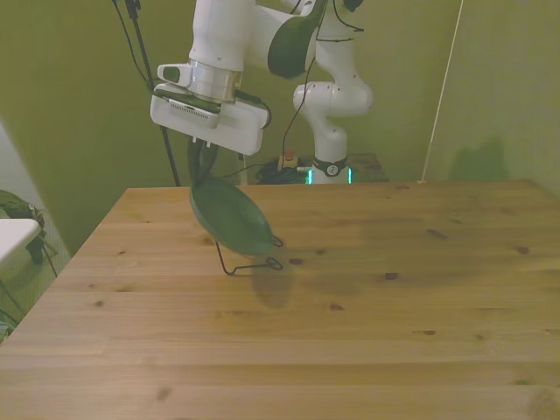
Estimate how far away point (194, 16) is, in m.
0.493
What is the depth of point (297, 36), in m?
0.530
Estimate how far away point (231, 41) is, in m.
0.495
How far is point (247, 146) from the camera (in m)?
0.568
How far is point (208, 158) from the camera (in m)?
0.614
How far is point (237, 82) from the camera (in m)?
0.542
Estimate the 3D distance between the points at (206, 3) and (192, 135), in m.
0.205
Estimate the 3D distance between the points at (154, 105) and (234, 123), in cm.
14.7
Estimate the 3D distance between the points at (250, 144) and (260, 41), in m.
0.165
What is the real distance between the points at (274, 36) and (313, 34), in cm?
6.6
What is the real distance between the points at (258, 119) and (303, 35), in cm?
14.7
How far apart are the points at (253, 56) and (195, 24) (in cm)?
11.0
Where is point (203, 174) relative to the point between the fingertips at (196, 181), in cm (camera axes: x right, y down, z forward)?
1.5, -1.2, -0.8
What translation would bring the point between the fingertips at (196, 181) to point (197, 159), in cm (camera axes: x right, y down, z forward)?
0.9, -3.7, -3.1
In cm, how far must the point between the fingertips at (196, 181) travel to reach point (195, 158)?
5.1
